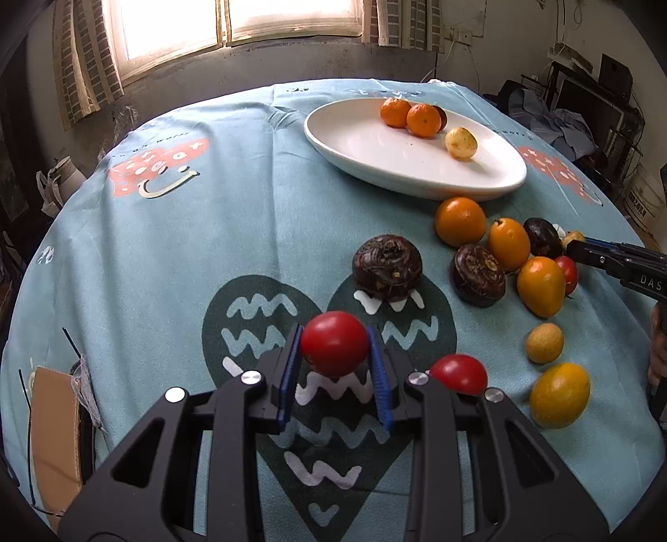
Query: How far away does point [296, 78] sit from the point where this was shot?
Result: 842mm
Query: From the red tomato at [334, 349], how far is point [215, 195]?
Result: 180mm
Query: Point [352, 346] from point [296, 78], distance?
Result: 1104mm
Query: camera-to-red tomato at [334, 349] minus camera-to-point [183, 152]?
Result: -164mm
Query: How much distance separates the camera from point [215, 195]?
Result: 207mm
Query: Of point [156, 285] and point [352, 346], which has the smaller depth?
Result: point [352, 346]
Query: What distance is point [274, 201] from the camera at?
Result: 202mm
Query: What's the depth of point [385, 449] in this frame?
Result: 94mm
